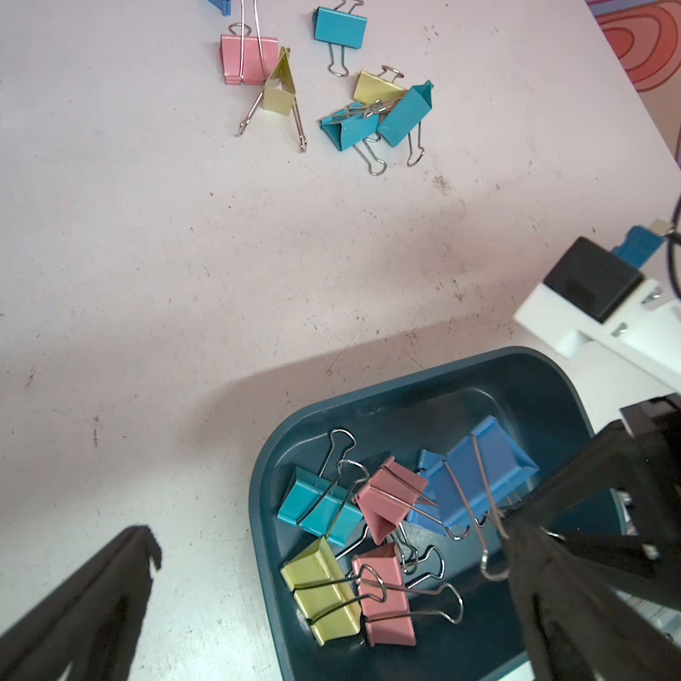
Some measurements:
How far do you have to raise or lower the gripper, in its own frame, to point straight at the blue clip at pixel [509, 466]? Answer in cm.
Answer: 7.2 down
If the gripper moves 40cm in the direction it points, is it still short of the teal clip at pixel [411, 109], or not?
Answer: Nope.
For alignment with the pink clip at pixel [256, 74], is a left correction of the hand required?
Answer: Yep.
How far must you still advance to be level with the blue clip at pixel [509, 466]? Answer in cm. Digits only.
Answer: 9.9
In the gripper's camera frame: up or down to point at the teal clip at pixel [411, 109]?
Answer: up
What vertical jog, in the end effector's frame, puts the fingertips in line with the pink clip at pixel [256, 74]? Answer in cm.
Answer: 12.9 up
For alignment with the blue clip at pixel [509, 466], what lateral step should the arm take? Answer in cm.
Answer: 10.3 to the right
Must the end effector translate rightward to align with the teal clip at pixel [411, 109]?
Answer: Yep.
